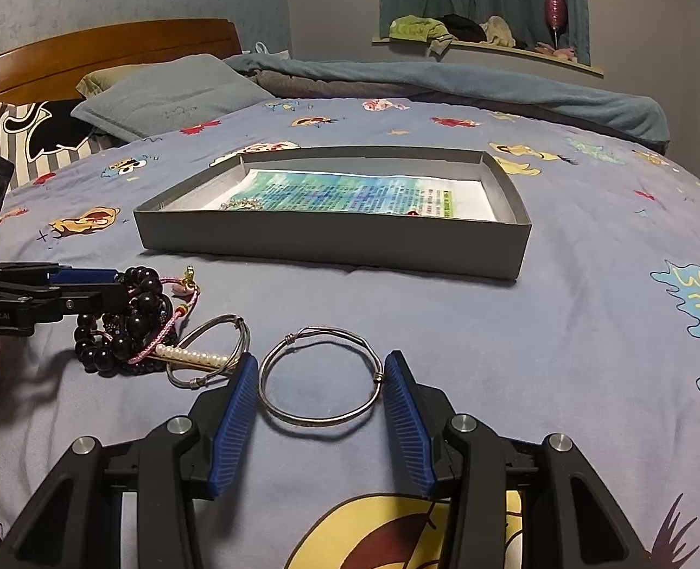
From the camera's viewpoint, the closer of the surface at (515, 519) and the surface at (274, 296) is the surface at (515, 519).
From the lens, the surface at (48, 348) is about 154 mm away.
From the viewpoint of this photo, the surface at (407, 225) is 179 mm away.
